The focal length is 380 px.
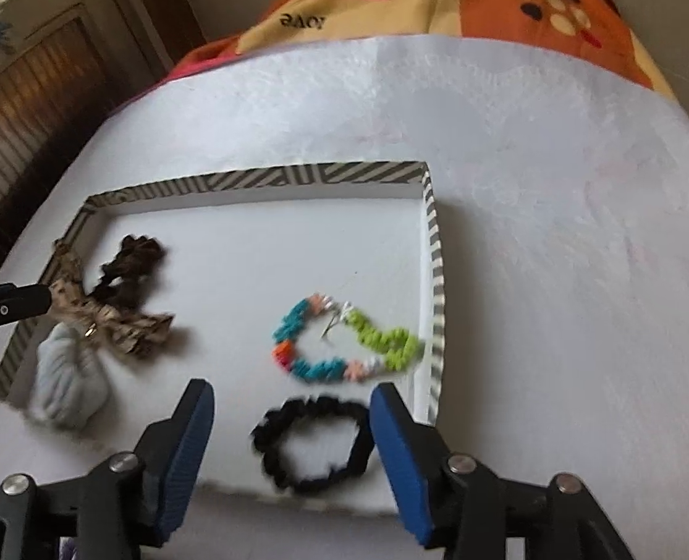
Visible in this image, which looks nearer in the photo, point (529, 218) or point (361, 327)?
point (361, 327)

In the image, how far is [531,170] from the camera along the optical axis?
0.908 ft

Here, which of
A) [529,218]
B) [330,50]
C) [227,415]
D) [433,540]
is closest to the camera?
[433,540]

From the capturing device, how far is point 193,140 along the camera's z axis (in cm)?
36.3

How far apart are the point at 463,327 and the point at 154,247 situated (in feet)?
0.815

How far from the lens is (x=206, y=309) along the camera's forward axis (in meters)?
0.258

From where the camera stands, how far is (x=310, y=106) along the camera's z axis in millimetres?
332

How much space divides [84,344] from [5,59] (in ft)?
1.629

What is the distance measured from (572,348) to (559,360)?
0.043 ft

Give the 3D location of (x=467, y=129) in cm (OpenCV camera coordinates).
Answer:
(10.8, -12.7, 29.4)

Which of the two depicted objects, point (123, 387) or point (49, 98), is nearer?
point (123, 387)

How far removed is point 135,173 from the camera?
1.234 ft

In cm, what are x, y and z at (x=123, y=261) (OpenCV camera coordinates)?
(-17.7, -1.6, 26.9)

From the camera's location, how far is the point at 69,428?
19.6cm

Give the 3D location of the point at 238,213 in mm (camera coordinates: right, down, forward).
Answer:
(-88, -57, 308)

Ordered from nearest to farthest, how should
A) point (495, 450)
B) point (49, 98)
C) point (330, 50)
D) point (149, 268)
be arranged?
point (495, 450) → point (149, 268) → point (330, 50) → point (49, 98)

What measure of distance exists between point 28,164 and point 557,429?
2.373ft

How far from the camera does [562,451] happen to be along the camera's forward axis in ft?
0.568

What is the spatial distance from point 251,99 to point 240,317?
0.783 feet

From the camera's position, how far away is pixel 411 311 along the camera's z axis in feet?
0.776

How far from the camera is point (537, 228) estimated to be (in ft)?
0.849

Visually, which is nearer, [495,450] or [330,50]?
[495,450]

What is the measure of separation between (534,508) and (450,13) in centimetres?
43.4
